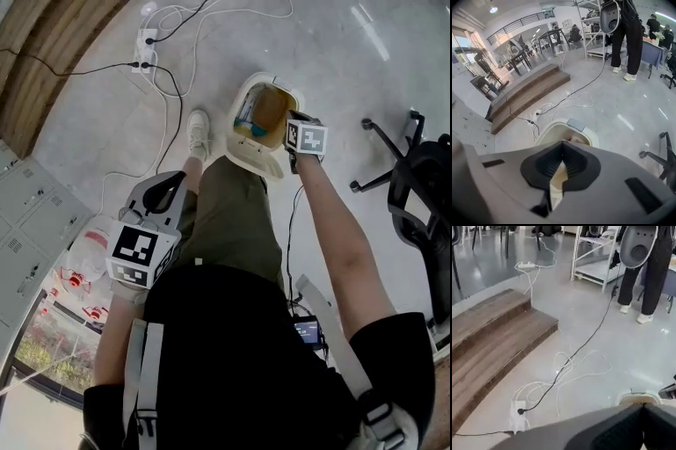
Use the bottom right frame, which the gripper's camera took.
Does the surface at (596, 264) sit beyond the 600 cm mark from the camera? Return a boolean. false
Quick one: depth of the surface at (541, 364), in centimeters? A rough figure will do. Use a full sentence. The depth of the surface at (541, 364) is 115 cm.
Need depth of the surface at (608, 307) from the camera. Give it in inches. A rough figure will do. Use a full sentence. From the viewpoint of this photo, the surface at (608, 307) is 68 in away.
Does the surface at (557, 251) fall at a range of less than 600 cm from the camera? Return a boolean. true
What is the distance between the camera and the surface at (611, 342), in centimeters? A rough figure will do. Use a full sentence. The camera sees the surface at (611, 342) at a depth of 128 cm.
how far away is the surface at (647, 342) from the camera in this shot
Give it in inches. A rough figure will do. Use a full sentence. Relative to the camera, the surface at (647, 342) sits at a depth of 49 in.
